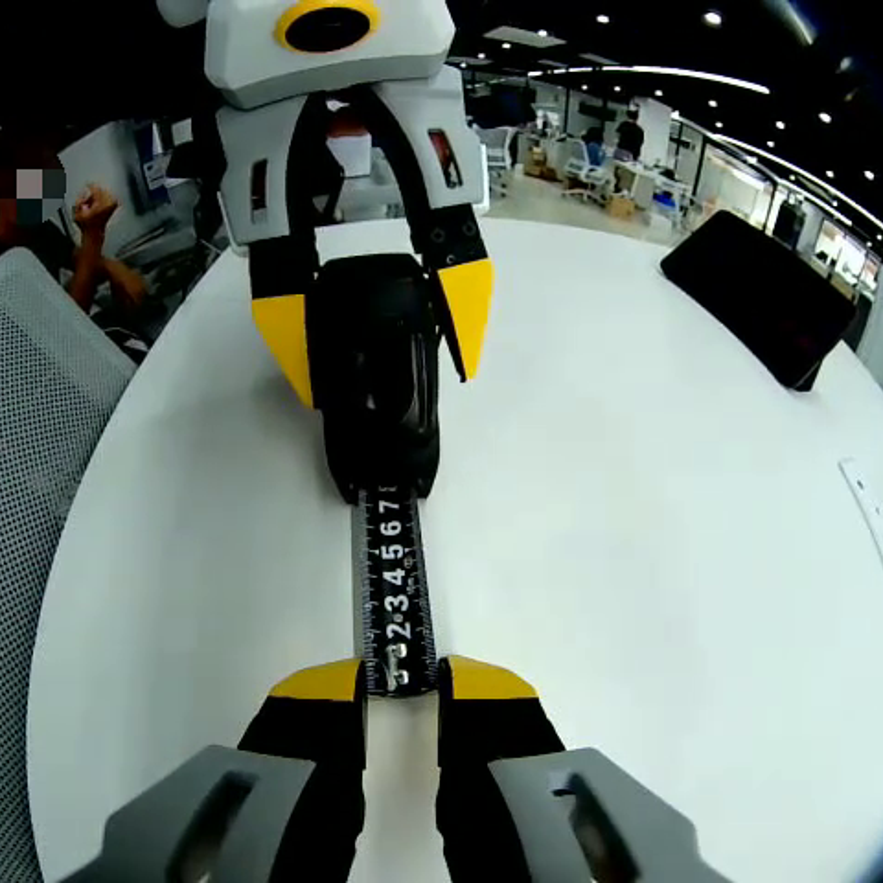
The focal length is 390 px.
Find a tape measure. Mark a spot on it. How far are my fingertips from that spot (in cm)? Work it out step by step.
Where the fingertips would meet: at (414, 645), depth: about 12.5 cm
Tape measure: at (396, 635), depth: about 12.1 cm
Forward = object depth - fingertip depth = 12.1 - 12.5 = -0.4 cm
Right of the fingertips: about -0.6 cm
Down from the fingertips: about -0.6 cm
Total distance = sqrt(forward^2 + right^2 + down^2) = sqrt((-0.4)^2 + (-0.6)^2 + (-0.6)^2) = 0.9 cm
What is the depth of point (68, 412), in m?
0.21
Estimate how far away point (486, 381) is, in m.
0.22
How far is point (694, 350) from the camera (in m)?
0.24
